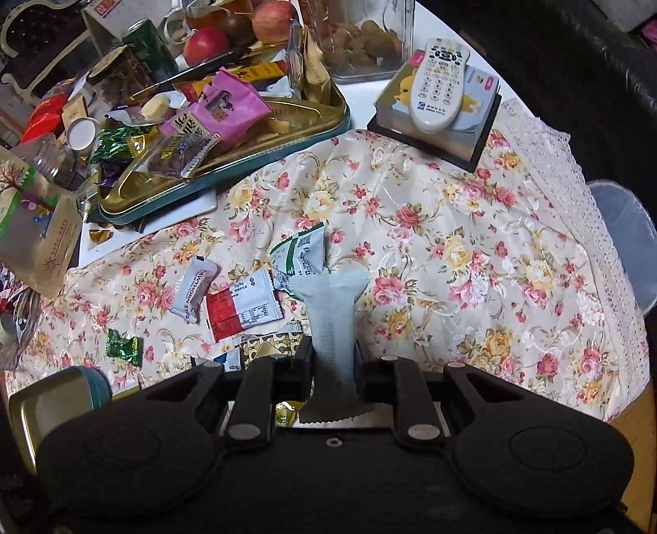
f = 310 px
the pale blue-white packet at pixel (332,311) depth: 13 centimeters.
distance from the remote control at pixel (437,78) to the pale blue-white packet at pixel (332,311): 27 centimeters.
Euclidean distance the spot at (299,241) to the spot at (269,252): 4 centimeters.
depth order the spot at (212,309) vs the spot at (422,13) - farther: The spot at (422,13).
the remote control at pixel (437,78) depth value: 26 centimeters.
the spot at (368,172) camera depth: 30 centimeters.
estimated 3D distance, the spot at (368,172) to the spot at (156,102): 26 centimeters.
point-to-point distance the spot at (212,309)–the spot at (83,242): 25 centimeters.
